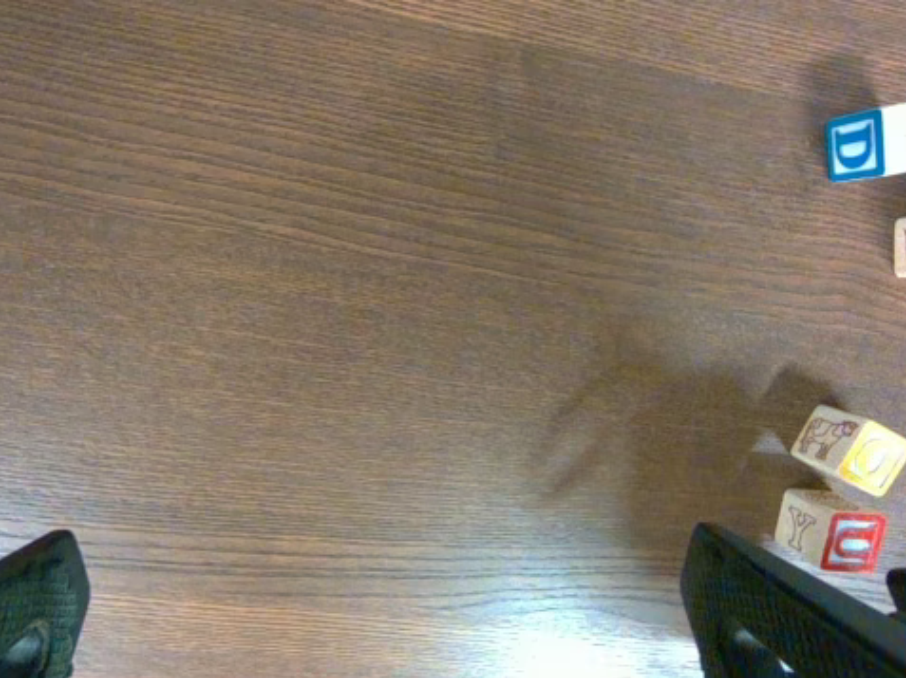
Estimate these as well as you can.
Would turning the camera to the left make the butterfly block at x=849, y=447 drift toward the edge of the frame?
Yes
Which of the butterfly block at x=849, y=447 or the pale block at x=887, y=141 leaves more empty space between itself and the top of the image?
The butterfly block
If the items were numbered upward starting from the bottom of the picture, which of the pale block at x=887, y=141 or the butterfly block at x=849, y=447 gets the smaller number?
The butterfly block
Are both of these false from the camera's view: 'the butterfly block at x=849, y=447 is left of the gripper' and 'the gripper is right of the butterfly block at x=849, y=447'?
Yes
